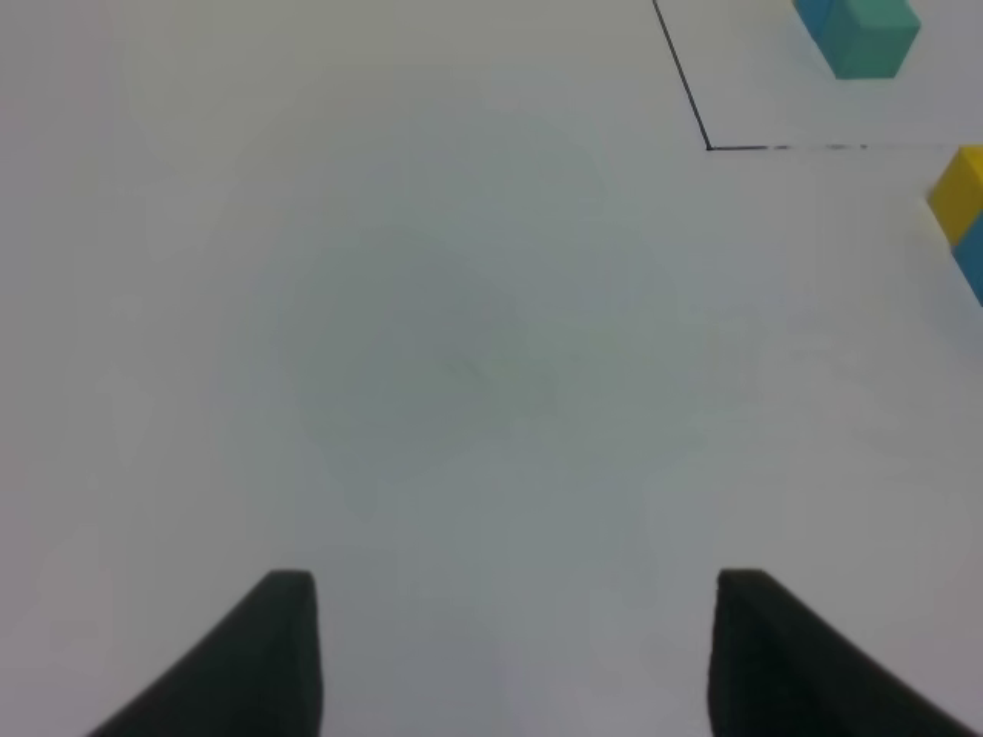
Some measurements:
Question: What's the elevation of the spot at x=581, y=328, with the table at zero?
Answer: roughly 0 millimeters

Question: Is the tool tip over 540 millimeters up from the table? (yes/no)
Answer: no

